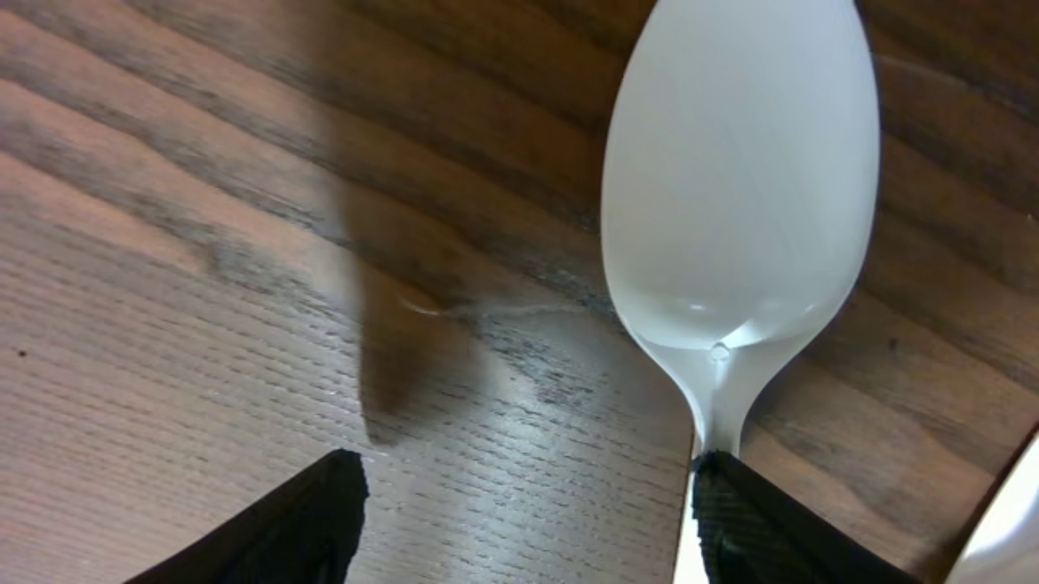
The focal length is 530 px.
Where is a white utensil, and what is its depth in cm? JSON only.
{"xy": [744, 145], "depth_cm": 6.8}
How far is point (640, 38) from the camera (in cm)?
6.5
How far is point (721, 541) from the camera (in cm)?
8.2
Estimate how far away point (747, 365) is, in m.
0.085
